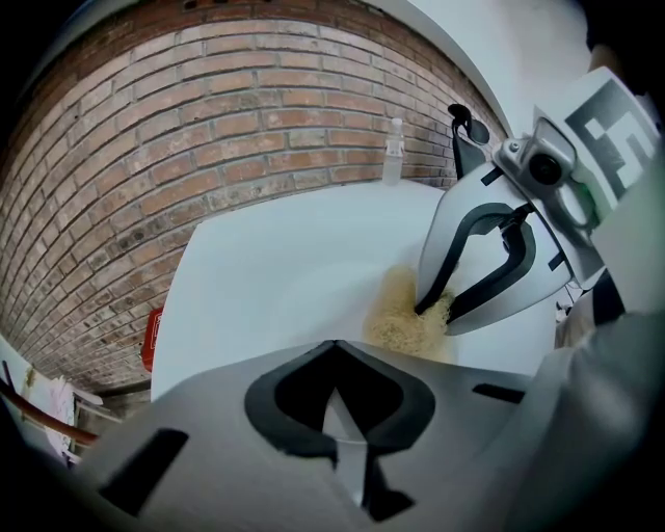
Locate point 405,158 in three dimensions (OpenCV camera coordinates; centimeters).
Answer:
(31.2, -45.8, 56.1)

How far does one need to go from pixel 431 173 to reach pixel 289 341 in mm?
969

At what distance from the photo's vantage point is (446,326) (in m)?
0.089

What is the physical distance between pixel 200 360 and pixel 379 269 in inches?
8.04

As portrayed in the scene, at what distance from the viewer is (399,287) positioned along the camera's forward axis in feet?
0.415

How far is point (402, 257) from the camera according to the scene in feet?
0.646

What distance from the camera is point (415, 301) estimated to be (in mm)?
107

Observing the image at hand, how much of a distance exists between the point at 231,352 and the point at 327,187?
1.665ft

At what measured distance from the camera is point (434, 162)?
65.4 cm

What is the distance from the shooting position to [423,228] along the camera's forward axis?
0.846 feet

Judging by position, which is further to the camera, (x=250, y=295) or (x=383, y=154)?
(x=383, y=154)

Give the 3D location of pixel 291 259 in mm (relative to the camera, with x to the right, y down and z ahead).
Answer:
(-55, -8, 203)

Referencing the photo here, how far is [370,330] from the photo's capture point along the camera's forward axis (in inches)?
4.78

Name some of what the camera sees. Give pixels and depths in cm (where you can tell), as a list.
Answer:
- brick wall (209,134)
- yellow sponge (401,325): 10.2 cm

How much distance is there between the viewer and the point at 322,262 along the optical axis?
0.196 meters

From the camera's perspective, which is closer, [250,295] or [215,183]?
[250,295]

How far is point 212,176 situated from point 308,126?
0.946ft

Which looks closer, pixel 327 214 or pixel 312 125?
pixel 327 214
